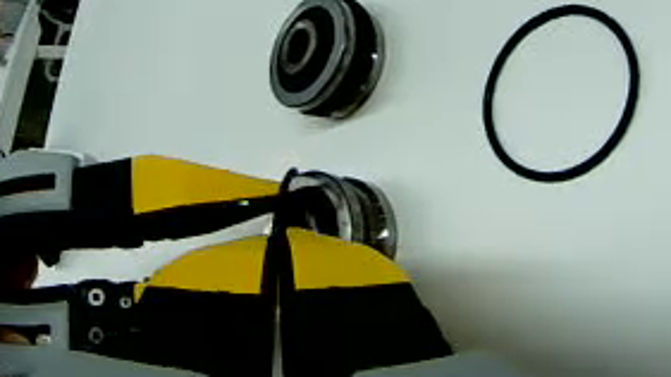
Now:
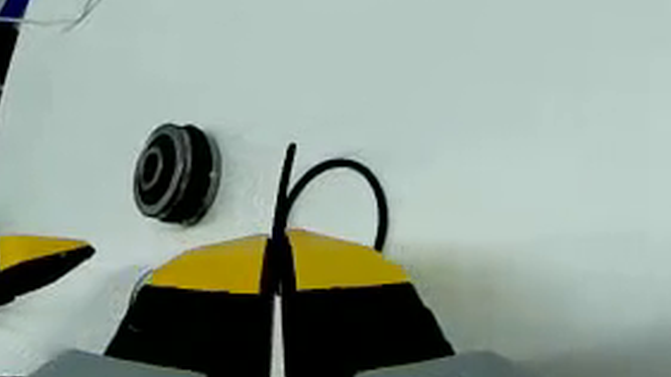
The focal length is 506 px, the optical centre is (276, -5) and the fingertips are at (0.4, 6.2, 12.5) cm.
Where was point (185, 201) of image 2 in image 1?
[342, 85]
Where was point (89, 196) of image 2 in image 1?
[193, 108]
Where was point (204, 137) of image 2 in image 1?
[363, 11]
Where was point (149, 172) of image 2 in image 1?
[296, 52]
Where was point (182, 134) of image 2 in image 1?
[341, 5]
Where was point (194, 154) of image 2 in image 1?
[357, 28]
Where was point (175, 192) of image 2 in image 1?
[335, 71]
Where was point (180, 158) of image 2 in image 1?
[340, 32]
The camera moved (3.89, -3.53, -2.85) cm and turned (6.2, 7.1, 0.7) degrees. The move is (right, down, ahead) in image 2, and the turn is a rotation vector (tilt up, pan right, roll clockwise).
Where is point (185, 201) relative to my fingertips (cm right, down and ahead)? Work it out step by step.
Match in image 1: (342, 85)
Lens distortion: too large to triangulate
Estimated depth: about 18.5 cm
Right of the camera: about -3.6 cm
Down from the camera: about 8.1 cm
From the fingertips = (right, down, depth) - fingertips = (-3.6, 8.1, 18.5) - (0.4, 6.2, 12.5) = (-4.0, 1.9, 6.0) cm
Between the fingers? no
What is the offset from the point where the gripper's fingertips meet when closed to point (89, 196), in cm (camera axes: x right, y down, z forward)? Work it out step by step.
Match in image 1: (193, 108)
Lens distortion: too large to triangulate
Estimated depth: about 28.7 cm
Right of the camera: about -11.8 cm
Down from the camera: about 12.8 cm
From the fingertips = (right, down, depth) - fingertips = (-11.8, 12.8, 28.7) - (0.4, 6.2, 12.5) = (-12.2, 6.6, 16.2) cm
Between the fingers? no
